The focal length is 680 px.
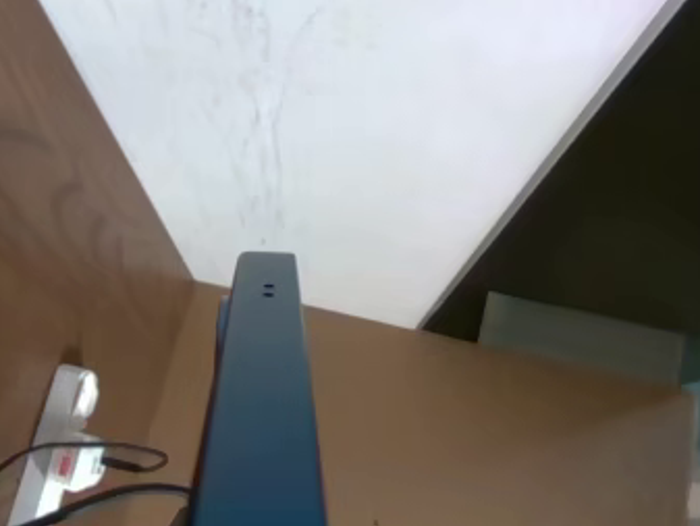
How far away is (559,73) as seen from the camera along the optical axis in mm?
408

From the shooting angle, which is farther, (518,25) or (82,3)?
(82,3)

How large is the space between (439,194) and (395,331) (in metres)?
0.49

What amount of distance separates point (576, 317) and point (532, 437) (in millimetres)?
199

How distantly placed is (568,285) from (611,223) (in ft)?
0.63

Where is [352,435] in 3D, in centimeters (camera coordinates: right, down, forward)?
(0.0, 25.6, 99.7)

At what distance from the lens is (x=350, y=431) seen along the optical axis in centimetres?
100.0

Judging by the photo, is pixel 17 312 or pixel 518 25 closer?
pixel 518 25

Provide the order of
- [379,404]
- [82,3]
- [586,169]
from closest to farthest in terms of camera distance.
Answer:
[82,3], [586,169], [379,404]

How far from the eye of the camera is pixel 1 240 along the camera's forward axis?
44.2 cm

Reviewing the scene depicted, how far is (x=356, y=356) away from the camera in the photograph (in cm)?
103.7

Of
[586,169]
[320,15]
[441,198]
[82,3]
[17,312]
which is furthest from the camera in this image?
[586,169]

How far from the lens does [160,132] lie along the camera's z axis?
582 mm

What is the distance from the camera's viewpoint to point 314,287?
95.9cm

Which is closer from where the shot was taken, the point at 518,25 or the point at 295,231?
the point at 518,25

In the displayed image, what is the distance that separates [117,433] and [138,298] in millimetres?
187

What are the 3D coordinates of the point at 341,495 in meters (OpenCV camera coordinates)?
(-0.014, 0.337, 0.968)

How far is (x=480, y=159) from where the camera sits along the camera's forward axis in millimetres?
519

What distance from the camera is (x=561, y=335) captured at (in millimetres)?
1060

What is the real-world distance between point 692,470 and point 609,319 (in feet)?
0.78

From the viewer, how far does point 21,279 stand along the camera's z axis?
1.593ft

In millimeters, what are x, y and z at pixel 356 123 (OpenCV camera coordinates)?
(2, -101, 506)

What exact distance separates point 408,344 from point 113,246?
518 mm
